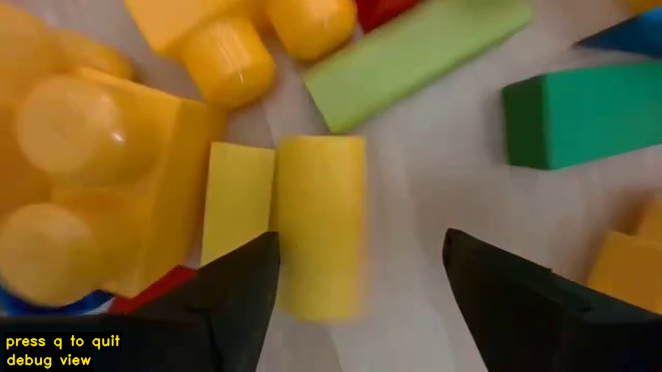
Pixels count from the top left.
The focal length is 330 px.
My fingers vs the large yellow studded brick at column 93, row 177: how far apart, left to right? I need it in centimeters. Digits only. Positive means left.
7.2
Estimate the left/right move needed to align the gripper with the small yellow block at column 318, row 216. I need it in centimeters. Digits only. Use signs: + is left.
1.5
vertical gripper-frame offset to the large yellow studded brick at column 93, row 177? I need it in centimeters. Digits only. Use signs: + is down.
-2.8
